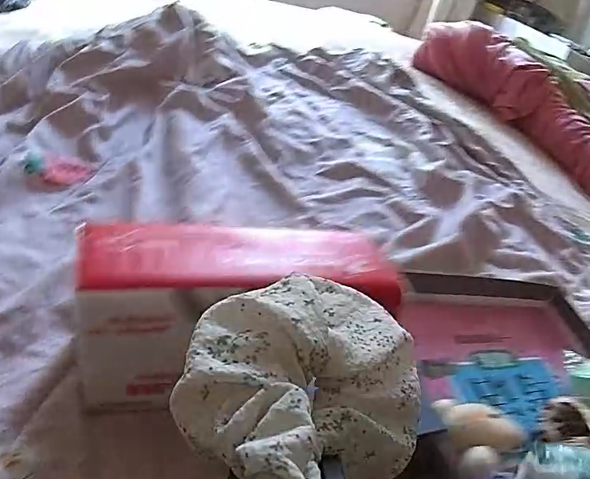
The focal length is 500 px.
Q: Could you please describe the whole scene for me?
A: A cream fabric scrunchie with small dark specks is in the foreground, in front of a red and white box on a wrinkled pale mauve cloth. To the right is an open, dark-edged box with a pink and blue interior and some small items in it, and a small pinkish-red item lies on the cloth to the left. Bunched pink fabric is visible at the upper right.
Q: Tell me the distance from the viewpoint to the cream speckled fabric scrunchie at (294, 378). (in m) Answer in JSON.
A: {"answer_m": 0.113}
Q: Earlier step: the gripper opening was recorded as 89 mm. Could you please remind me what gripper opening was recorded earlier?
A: The recorded gripper opening was 89 mm.
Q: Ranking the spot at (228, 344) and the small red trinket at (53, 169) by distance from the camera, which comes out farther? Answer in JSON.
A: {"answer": "small red trinket at (53, 169)"}
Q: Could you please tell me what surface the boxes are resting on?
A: They are resting on a wrinkled, pale mauve cloth.
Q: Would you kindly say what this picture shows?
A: The picture shows a cream speckled scrunchie held close to the camera, with a red and white box, an open box of small items and a rumpled pale mauve cloth behind it.
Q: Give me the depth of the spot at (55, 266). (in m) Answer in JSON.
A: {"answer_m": 0.324}
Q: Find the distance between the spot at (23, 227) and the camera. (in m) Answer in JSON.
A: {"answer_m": 0.351}
